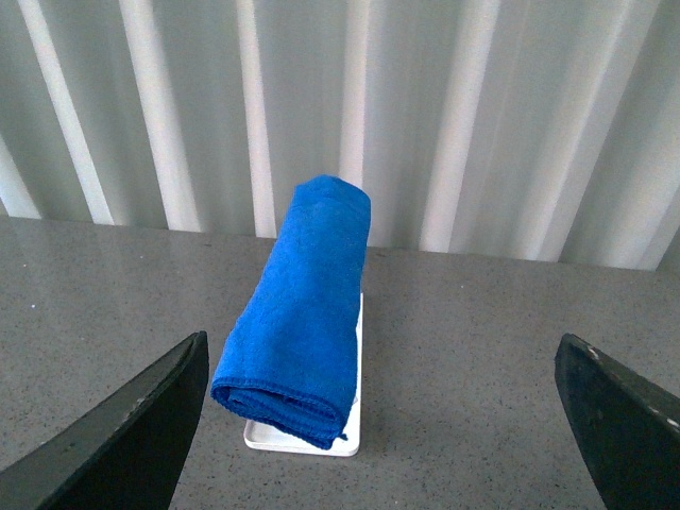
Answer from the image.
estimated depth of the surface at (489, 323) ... 55.5 centimeters
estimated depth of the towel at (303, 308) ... 31.6 centimeters
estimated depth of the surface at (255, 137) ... 62.9 centimeters
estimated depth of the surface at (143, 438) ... 7.3 centimeters
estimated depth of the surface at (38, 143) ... 70.4 centimeters
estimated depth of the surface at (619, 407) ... 7.9 centimeters
